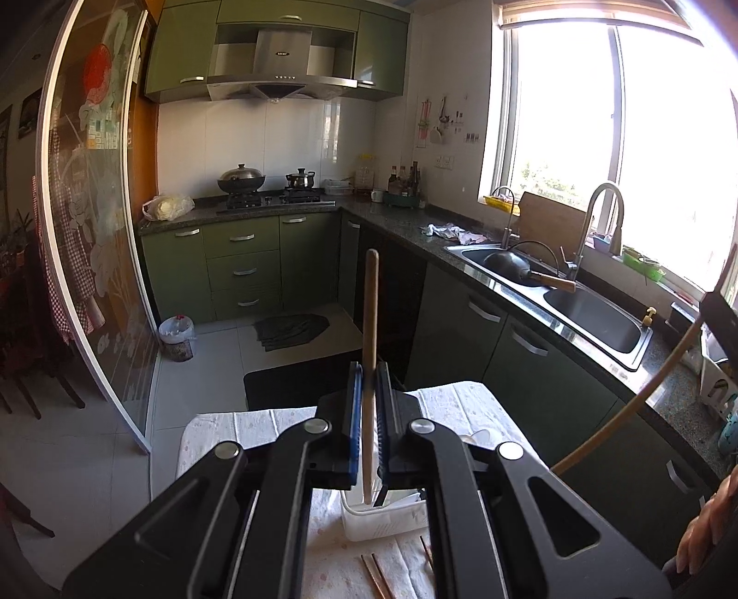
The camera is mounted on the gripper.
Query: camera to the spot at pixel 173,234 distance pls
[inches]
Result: Approximately 52.2 inches
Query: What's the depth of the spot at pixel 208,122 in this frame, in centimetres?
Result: Approximately 150.3 centimetres
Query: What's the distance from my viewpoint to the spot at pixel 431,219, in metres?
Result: Approximately 1.534 metres
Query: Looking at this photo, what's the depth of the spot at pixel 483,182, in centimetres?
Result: Approximately 139.7 centimetres
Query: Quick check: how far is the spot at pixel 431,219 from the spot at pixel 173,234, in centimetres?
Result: Approximately 149.6 centimetres
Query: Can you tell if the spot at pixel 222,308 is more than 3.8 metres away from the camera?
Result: Nope
